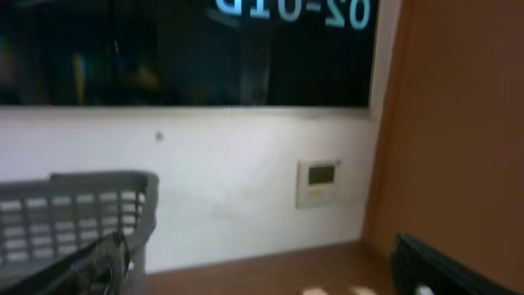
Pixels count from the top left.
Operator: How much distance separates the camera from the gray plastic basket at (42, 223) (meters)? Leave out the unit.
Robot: 0.461
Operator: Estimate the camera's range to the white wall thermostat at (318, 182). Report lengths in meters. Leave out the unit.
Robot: 0.721
